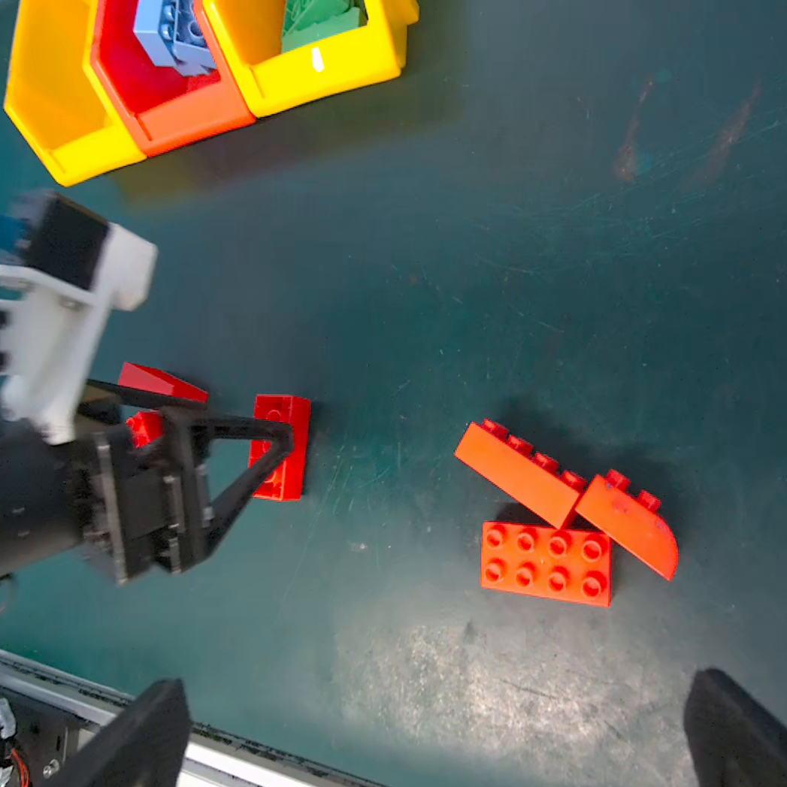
Q: Which one's further back, the yellow bin @ (357, 58) or the red lego @ (537, 561)? Tell me briefly.
A: The yellow bin is further.
